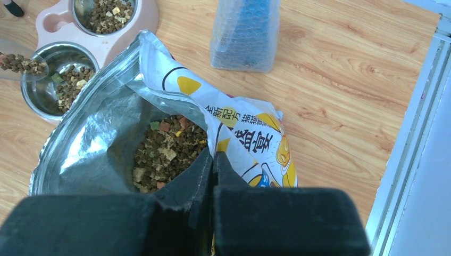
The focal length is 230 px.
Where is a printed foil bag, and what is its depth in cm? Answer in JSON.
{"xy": [243, 119], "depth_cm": 22.5}
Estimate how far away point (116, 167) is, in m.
0.24
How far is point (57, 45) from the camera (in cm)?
38.7
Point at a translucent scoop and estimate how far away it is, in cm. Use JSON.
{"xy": [27, 69], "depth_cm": 37.1}
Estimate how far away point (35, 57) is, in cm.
38.4
